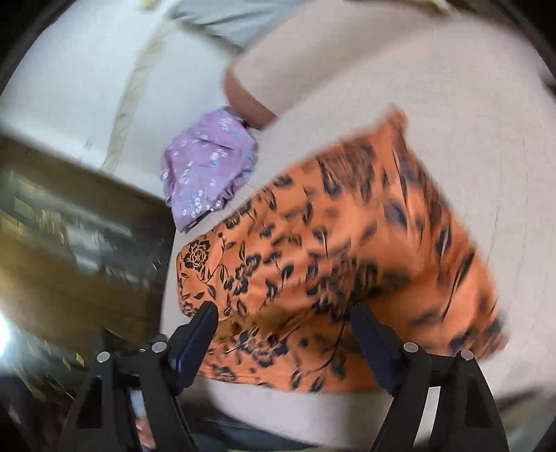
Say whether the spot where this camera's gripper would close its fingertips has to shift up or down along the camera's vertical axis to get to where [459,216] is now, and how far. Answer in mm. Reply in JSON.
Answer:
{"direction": "up", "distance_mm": 60}

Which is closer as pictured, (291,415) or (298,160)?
(291,415)

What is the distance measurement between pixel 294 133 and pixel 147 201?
3.541 ft

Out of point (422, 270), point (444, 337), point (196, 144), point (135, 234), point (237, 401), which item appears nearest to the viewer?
point (444, 337)

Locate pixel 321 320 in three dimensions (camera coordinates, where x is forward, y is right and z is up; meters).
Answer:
(0.188, 0.037, -0.067)

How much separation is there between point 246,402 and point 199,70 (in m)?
0.976

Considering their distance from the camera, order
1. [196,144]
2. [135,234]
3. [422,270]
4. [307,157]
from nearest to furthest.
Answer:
[422,270] → [307,157] → [196,144] → [135,234]

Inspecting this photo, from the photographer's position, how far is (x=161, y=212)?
1123 mm

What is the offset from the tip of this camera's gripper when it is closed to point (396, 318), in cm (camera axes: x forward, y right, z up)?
(0.9, 8.4, -1.6)

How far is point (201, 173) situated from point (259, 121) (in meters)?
0.226

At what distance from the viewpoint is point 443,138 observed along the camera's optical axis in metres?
0.147

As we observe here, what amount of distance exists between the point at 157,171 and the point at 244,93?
0.802 metres

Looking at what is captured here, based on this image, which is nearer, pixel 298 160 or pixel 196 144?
pixel 298 160

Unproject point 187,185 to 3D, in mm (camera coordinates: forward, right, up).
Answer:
(561, -274, 177)

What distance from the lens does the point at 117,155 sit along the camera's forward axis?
2.814 feet

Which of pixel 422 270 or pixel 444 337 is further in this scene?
pixel 422 270

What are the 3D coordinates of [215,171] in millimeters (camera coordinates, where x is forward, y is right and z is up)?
(497, -165, 189)

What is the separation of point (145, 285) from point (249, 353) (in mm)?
998

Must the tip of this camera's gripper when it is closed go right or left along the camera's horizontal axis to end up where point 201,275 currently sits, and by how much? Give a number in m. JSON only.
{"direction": "left", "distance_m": 0.131}

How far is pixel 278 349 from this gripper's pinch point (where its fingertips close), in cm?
9.6

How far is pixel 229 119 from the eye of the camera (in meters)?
0.517

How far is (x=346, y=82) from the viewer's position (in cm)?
29.4

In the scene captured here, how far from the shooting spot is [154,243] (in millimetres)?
1055

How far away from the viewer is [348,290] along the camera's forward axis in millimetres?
181

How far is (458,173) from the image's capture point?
13.1 cm

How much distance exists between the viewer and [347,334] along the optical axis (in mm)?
164
